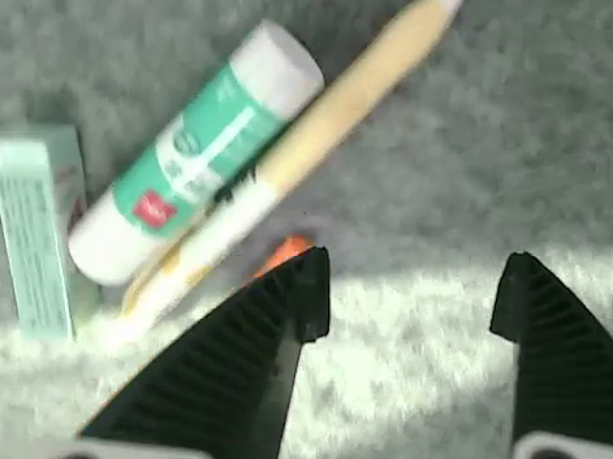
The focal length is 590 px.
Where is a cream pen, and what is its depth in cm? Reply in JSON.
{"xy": [341, 102], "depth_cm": 14.7}
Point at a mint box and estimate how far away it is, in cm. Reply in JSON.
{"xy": [31, 230], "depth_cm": 15.5}
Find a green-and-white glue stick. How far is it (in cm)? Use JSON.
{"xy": [199, 169], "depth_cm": 14.6}
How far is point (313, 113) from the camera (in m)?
0.150
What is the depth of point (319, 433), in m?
0.193
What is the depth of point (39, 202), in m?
0.152
